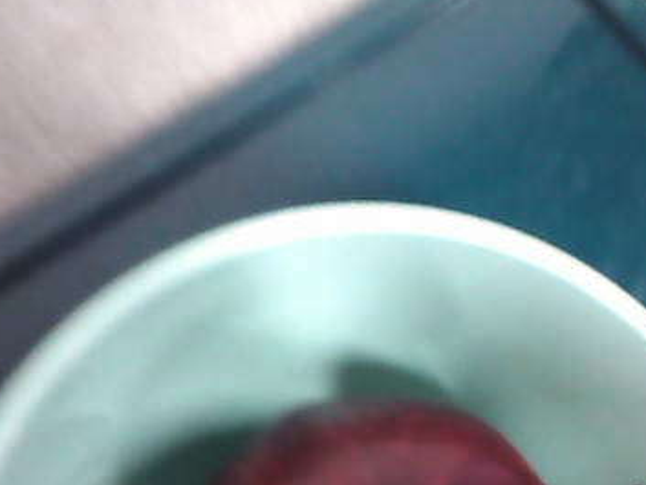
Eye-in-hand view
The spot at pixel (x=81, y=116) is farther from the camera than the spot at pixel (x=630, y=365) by 6.2 cm.
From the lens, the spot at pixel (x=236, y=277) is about 13.7 cm away.
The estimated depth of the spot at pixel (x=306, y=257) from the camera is 13.9 cm.
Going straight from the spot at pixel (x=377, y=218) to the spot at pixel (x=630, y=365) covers 4.9 cm.
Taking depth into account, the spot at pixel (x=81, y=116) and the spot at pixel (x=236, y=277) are 7.9 cm apart.
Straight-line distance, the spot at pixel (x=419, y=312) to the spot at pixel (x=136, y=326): 5.3 cm.
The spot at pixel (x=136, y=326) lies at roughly 13.1 cm from the camera.
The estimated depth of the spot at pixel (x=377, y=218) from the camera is 13.6 cm.
